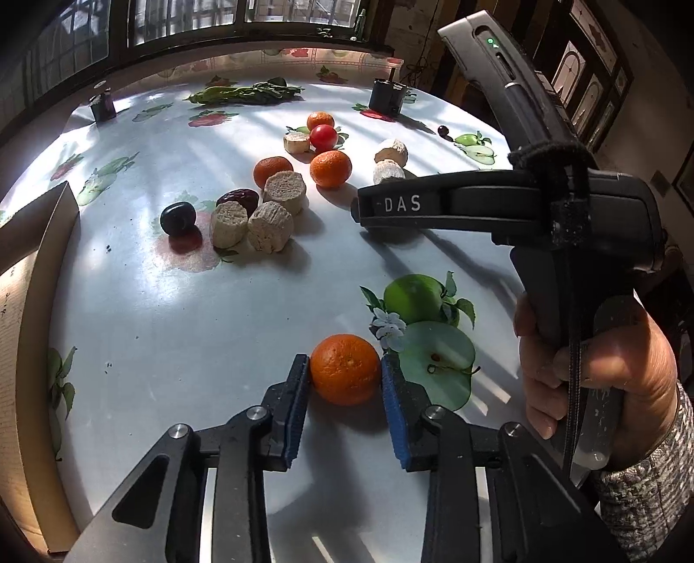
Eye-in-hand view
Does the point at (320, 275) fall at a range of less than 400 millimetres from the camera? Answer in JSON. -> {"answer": true}
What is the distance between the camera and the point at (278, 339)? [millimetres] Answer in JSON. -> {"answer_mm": 134}
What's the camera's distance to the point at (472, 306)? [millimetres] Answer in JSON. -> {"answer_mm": 171}
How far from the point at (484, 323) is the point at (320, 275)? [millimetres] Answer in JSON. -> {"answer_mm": 115}
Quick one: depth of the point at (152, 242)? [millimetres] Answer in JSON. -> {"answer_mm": 153}
